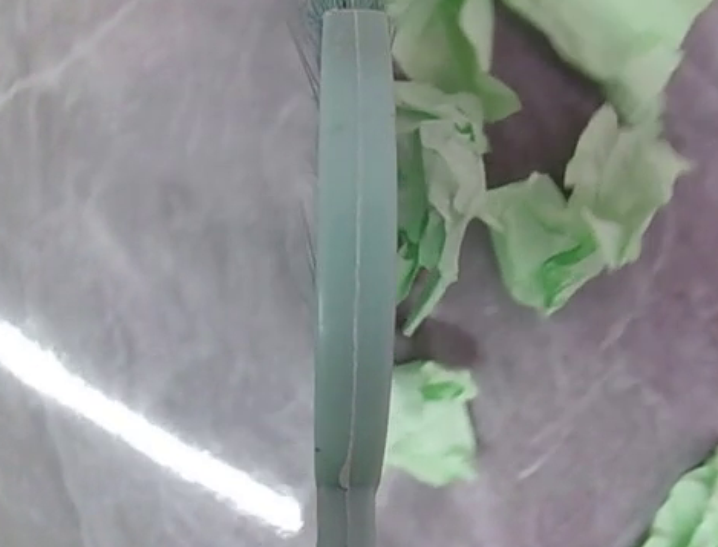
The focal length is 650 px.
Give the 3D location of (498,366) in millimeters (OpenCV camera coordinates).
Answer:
(51, 34, 232)

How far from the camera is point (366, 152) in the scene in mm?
76

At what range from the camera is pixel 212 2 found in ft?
0.670

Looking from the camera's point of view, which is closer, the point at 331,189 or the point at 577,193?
the point at 331,189

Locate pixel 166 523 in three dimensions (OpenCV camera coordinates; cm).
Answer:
(-7.4, 9.6, 22.9)

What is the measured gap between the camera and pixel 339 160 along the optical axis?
3.01 inches

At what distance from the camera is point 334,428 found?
0.080m

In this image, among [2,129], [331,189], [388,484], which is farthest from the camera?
[388,484]

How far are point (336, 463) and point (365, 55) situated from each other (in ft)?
0.175

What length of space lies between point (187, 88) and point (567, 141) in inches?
5.31

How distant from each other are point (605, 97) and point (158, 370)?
0.191 meters

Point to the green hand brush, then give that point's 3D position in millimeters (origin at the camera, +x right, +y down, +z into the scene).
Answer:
(355,276), at (0, 0, 75)

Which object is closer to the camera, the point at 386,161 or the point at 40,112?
the point at 386,161

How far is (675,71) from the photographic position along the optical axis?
222mm

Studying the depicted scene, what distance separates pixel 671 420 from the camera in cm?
24.4

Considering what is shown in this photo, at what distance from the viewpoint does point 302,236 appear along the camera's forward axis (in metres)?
0.219

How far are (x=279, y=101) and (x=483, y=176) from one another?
0.073 m

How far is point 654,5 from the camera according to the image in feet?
0.700
